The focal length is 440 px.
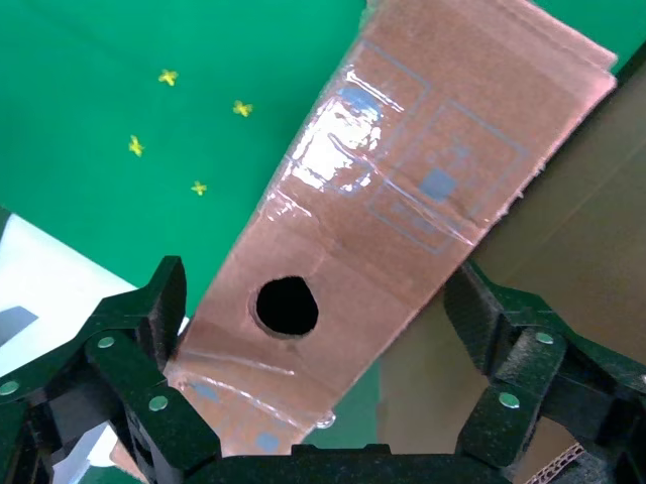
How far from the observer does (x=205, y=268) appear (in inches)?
15.72

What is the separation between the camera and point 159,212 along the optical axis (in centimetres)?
38.0

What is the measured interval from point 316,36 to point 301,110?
0.169 ft

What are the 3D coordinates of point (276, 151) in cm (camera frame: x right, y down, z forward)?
(-3.8, -7.1, 34.6)

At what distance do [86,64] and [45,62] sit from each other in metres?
0.035

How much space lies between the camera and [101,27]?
1.051 feet

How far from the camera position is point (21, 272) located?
0.429 metres

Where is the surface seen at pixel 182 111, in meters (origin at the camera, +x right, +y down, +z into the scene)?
(-0.112, -0.103, 0.341)

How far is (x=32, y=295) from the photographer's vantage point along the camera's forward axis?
44.0cm

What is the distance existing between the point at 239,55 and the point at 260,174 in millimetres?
90

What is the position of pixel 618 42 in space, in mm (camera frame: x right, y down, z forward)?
(188, -128, 297)

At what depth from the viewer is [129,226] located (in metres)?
0.390

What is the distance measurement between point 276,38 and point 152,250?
215 mm

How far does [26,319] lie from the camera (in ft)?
1.483

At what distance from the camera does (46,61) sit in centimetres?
33.4

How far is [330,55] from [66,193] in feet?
0.865

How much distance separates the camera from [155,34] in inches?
12.56

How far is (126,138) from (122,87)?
4.1 cm
